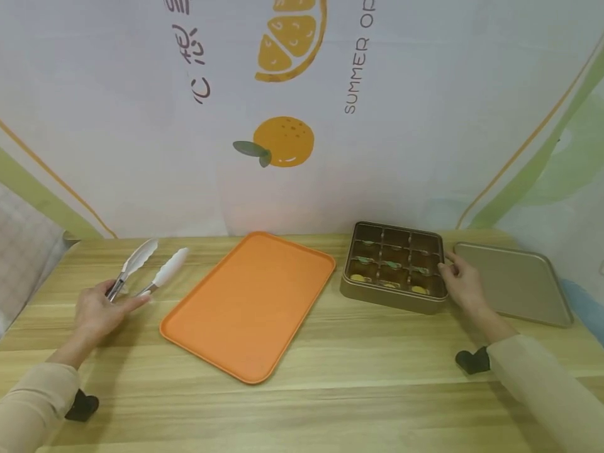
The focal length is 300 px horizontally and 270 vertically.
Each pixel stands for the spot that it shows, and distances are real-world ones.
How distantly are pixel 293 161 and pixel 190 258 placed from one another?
1.031 ft

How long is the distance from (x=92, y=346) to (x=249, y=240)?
34.1 centimetres

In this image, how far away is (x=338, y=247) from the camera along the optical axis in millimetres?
664

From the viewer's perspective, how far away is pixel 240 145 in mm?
462

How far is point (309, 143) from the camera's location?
0.474 meters

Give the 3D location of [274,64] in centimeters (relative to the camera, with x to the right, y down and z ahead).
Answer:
(-3.5, -22.6, 37.2)

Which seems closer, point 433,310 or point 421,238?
point 433,310

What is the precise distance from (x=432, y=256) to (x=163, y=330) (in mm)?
526

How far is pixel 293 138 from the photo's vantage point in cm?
46.1

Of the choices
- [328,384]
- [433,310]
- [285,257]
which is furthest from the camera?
[285,257]

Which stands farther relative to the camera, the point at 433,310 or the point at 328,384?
the point at 433,310

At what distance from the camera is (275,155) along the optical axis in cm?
48.4

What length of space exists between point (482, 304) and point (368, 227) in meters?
0.263

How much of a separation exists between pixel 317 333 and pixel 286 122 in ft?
1.260

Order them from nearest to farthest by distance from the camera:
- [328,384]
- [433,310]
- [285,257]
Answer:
[328,384]
[433,310]
[285,257]

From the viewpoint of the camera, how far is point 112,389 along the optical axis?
43.2 centimetres

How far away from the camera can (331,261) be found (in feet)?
2.037

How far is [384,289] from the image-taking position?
0.518 metres

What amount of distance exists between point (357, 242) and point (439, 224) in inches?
8.83

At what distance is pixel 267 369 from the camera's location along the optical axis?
1.490ft

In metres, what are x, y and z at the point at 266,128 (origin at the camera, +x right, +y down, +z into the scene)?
(-0.054, -0.162, 0.442)

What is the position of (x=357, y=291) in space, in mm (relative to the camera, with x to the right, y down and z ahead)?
(105, 136, 558)
